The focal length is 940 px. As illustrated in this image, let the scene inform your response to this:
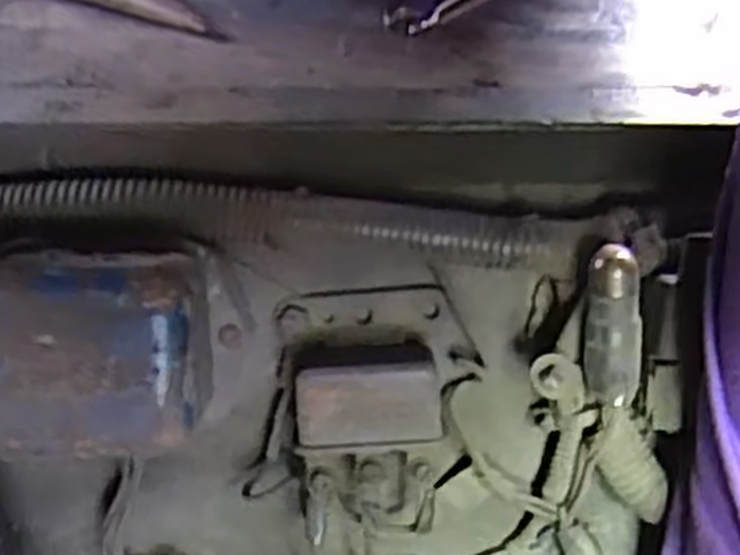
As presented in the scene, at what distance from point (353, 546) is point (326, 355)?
0.240ft

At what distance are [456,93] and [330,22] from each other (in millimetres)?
64

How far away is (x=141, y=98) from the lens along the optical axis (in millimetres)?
328

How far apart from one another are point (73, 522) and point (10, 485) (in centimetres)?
2.5

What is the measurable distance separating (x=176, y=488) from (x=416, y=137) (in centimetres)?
15.3

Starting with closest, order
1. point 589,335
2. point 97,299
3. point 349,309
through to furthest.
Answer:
point 97,299 < point 589,335 < point 349,309

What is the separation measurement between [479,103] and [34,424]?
174 mm

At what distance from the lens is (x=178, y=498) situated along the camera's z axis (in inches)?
13.48

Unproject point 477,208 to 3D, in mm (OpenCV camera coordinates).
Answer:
(38, -24, 332)

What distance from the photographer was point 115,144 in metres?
0.32

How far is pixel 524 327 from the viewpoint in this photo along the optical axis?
0.34m

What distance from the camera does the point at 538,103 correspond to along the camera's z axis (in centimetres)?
32.5

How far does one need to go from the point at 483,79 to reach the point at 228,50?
3.62 inches

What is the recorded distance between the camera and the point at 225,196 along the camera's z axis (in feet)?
1.02

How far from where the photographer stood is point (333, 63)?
34.3 centimetres

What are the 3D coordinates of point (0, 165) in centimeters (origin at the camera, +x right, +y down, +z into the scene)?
(-11.9, -3.6, 31.6)

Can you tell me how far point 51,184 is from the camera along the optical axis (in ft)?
1.02

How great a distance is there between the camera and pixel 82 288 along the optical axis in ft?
0.84

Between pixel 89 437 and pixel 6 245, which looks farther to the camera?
pixel 6 245

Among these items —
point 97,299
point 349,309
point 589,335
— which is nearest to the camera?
point 97,299

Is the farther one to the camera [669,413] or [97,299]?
[669,413]

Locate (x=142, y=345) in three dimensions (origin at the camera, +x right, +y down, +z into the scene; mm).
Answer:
(-61, 19, 259)
